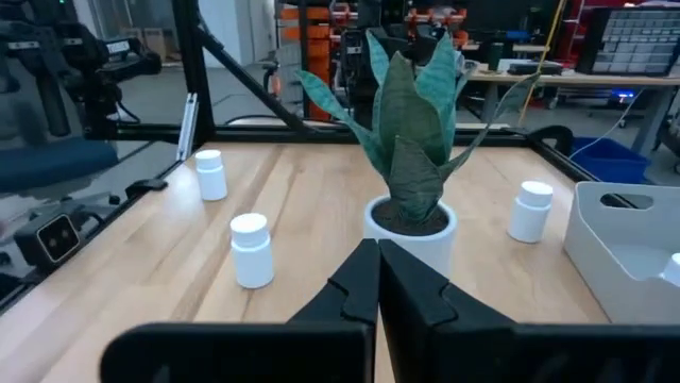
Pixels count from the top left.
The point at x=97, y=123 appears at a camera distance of 78.1cm.
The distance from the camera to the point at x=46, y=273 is 37.6cm.
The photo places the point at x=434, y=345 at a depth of 5.7cm.
